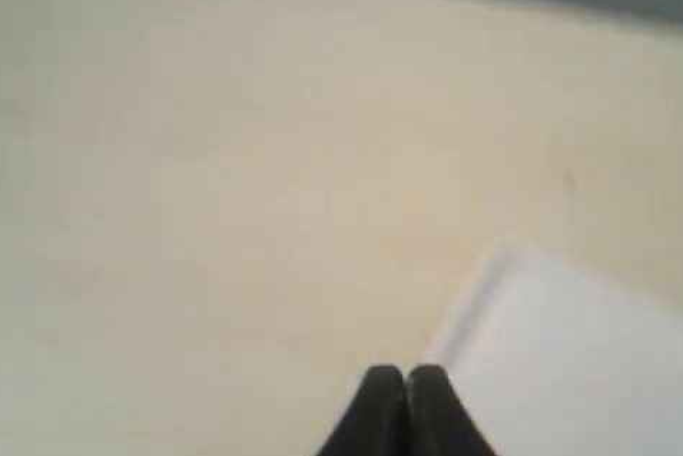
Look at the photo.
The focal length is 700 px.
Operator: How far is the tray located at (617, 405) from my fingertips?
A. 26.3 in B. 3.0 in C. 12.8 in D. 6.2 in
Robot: C.
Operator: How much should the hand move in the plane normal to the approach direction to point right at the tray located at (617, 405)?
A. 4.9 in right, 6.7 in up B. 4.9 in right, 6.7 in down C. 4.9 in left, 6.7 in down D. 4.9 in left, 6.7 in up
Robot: B.
